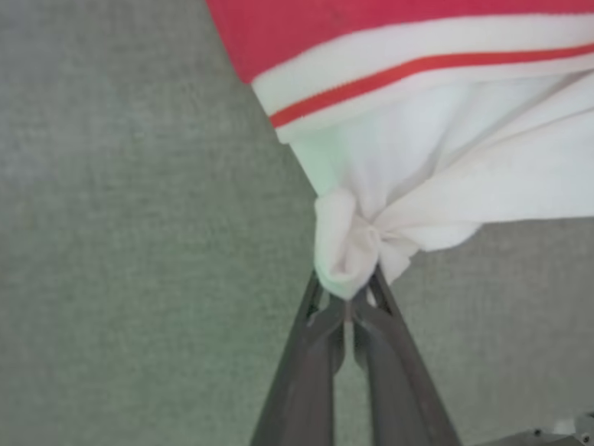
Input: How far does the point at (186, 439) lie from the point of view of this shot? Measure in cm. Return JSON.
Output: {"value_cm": 14.1}
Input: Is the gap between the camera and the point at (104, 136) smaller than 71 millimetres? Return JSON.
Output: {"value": false}
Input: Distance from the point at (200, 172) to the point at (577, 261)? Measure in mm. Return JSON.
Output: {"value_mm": 135}
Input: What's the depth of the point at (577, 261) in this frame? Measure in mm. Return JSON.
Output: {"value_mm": 126}
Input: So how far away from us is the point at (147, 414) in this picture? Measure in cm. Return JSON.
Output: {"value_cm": 13.9}
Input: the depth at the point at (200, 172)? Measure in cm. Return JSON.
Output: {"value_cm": 12.0}
